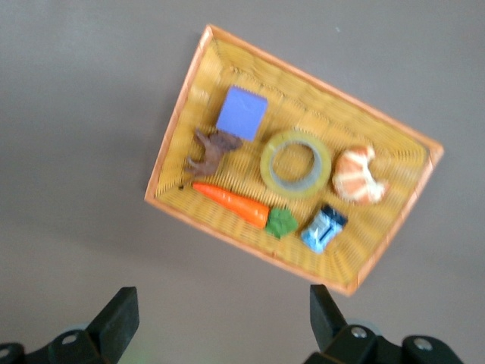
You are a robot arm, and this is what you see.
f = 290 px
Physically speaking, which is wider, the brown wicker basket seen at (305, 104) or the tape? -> brown wicker basket
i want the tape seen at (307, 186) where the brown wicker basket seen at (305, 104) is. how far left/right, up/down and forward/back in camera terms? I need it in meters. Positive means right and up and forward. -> (-0.005, 0.133, -0.015)
